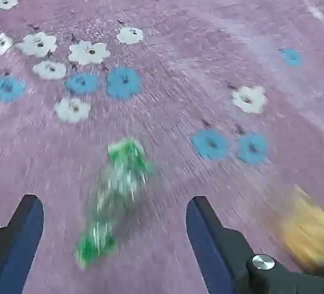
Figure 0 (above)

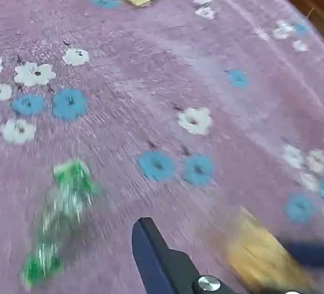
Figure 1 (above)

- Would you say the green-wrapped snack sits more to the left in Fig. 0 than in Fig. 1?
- No
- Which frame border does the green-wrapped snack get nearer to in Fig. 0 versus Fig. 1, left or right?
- Right
